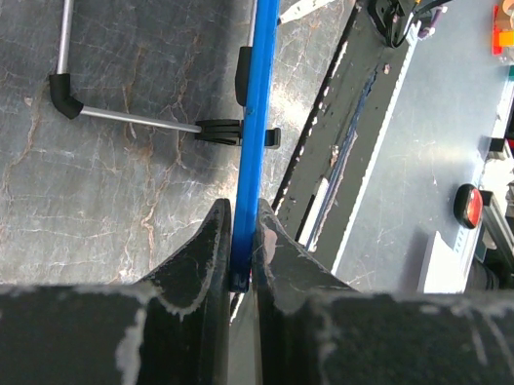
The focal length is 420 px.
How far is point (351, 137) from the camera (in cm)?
44.4
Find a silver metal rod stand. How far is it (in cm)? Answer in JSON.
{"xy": [70, 7], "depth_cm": 23.0}
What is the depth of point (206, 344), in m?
0.06
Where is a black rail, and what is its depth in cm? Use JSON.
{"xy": [338, 125], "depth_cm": 43.1}
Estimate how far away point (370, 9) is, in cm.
45.0
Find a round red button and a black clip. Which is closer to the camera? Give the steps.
Round red button: pixel (466, 206), depth ≈ 67.3 cm
Black clip: pixel (231, 132), depth ≈ 31.1 cm
Depths: 31.1 < 67.3
Answer: black clip
